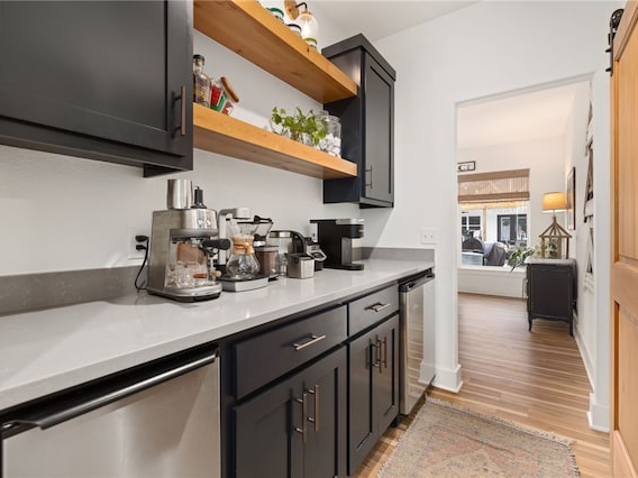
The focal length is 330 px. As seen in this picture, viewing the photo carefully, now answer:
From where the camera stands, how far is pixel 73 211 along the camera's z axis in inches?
45.1

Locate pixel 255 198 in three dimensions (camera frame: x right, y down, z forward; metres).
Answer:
(-0.35, -0.23, 1.84)

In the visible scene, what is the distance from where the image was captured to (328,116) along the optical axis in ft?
6.96

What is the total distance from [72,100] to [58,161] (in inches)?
13.9

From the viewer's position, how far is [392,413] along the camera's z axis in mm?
1794

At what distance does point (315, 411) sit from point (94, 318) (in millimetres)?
753

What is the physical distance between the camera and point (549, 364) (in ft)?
9.05

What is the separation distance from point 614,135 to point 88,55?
204 cm

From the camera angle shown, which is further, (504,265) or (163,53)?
(504,265)

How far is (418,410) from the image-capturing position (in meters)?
2.10

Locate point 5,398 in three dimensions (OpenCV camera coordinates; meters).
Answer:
(-0.47, 0.24, 0.52)

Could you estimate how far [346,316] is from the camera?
136cm

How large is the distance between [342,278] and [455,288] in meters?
1.22

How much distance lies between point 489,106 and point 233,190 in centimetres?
381

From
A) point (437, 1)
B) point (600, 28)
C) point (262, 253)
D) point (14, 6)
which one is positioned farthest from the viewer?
point (437, 1)

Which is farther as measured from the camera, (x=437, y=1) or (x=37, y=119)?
(x=437, y=1)

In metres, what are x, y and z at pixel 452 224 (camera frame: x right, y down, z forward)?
(0.99, -0.10, 2.39)

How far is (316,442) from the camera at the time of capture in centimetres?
118

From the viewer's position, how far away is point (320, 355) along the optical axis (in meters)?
1.21

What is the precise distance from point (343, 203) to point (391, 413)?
1429mm

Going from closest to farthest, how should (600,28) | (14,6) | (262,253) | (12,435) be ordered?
(12,435), (14,6), (262,253), (600,28)

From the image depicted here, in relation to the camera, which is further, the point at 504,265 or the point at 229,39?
the point at 504,265

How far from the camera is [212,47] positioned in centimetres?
161
